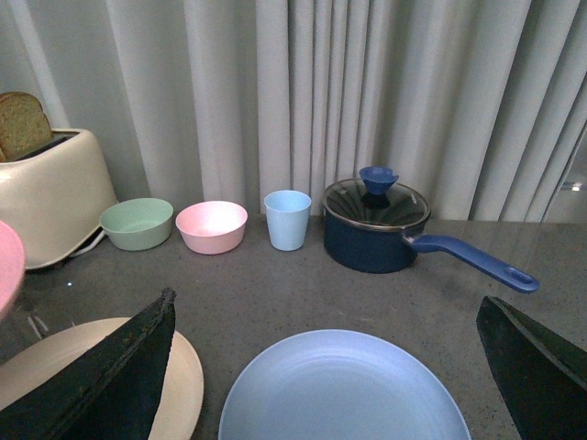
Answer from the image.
teleop check: sideways distance from claw to the pink plate seen at 11,243, in cm? Left by 27.8 centimetres
What's the approach-axis offset to the long handle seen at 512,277 from the fingertips, in cm? Around 25.0 centimetres
how far up or down should you move the gripper, in its own frame, to line up on the cream-beige round plate seen at 33,366, in cm? Down by 24.7 centimetres
Distance of the pink plate seen at 11,243 from the lens, in cm? Around 34.5 centimetres
Work out how far left or right the cream-beige round plate seen at 33,366 is from the claw. Answer in cm. Left by 28.0 centimetres
Robot, how far forward along the approach axis is the cream-beige round plate seen at 33,366 from your fingertips, in cm? Around 17.5 centimetres
